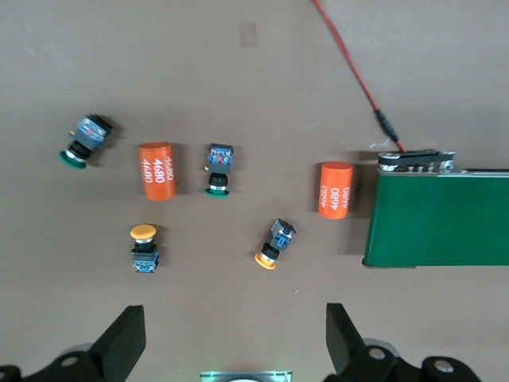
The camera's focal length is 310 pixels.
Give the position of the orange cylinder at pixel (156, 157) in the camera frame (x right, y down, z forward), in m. (-0.143, -0.053, 0.436)
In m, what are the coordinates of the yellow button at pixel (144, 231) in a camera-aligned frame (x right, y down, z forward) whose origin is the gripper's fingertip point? (-0.174, -0.002, 0.337)
